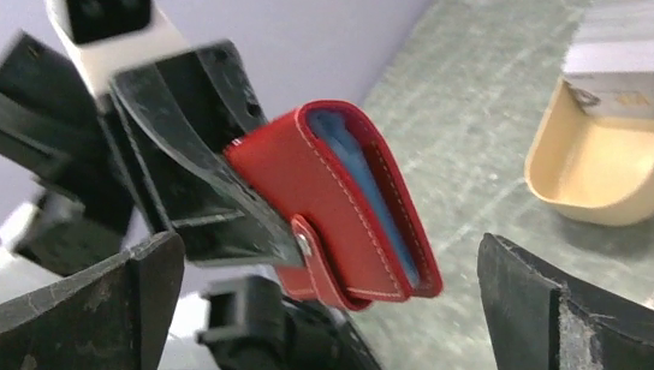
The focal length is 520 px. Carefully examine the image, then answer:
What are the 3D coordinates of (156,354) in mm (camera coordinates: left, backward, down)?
(42, -130, 42)

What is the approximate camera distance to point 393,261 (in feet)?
0.56

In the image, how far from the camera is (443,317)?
476mm

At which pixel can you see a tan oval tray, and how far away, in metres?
(613,179), 0.397 metres

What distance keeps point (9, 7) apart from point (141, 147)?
479 millimetres

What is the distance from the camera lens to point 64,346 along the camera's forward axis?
0.295 feet

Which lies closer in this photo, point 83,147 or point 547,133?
point 83,147

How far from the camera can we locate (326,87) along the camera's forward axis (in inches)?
30.16

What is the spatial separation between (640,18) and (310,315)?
0.44 meters

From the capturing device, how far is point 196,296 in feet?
1.67

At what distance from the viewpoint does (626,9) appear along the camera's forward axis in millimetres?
391

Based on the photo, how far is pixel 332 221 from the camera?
18.4cm

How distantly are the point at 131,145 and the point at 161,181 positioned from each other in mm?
28

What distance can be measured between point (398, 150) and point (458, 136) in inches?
3.76

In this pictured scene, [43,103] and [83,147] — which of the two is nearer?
[43,103]

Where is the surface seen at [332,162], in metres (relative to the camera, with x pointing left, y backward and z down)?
(-0.002, -0.168, -0.007)

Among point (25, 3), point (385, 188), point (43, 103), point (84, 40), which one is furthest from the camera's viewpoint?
point (25, 3)

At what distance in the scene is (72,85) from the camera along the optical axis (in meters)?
0.30
